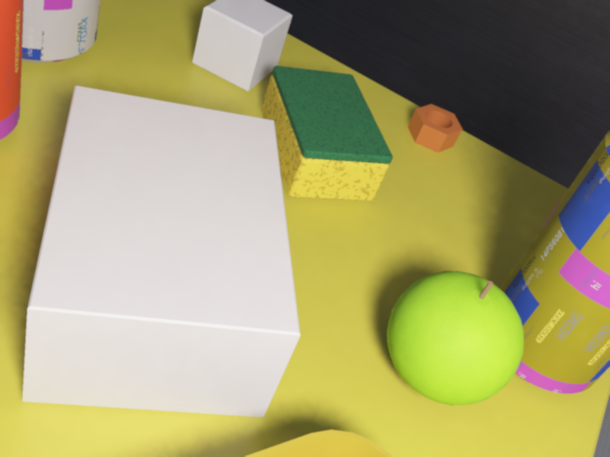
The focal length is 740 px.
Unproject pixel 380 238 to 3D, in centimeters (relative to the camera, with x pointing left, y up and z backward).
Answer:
(-4.6, -0.6, -45.3)

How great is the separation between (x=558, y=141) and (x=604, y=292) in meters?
0.45

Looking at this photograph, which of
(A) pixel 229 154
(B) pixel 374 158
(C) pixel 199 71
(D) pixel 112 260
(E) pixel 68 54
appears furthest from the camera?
(C) pixel 199 71

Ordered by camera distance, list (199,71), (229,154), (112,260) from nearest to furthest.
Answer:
(112,260)
(229,154)
(199,71)

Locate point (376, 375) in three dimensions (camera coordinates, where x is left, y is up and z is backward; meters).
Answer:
(-0.036, -0.074, -0.375)

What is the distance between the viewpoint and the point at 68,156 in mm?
333

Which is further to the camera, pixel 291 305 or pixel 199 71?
pixel 199 71

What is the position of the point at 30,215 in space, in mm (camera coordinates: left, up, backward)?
(143, 7, -386)

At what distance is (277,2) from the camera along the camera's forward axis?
2.764 feet

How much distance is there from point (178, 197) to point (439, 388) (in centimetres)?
14.9

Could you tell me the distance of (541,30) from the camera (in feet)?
2.36

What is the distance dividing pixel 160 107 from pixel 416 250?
0.584ft

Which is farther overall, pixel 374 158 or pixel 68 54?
pixel 68 54

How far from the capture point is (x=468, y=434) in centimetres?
36.5

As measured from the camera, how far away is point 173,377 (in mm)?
309

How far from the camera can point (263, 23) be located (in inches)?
19.98

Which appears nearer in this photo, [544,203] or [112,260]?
[112,260]

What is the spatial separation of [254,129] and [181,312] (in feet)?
0.44

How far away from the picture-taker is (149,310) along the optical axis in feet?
0.93

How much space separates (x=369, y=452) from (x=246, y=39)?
30.6 centimetres

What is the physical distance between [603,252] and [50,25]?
1.138 ft

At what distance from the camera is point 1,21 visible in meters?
0.36

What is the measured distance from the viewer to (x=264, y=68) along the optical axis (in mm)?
533
